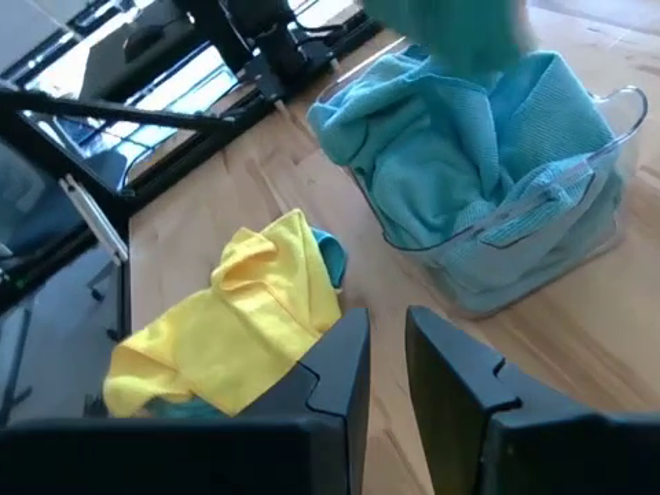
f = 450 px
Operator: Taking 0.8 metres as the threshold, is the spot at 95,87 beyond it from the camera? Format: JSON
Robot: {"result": true}
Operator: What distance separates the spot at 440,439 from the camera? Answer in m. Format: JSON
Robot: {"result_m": 0.078}
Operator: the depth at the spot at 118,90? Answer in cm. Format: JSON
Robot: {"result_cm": 116.7}
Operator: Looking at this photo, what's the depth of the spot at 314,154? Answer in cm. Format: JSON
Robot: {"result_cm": 58.2}
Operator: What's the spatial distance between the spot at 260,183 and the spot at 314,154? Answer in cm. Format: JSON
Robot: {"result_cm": 8.4}
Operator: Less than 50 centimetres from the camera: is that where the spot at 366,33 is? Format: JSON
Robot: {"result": false}
